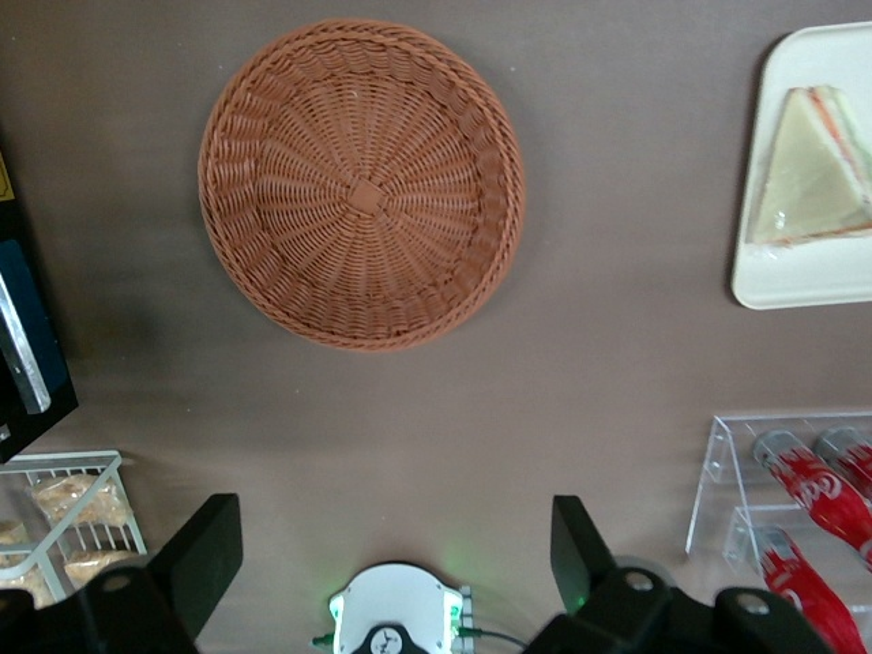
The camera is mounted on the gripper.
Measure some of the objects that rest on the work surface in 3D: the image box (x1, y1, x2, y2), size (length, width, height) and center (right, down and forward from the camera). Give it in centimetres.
round wicker basket: [199, 20, 525, 350], [28.2, 28.0, 5.9], [-6.7, -12.1, 50.0] cm

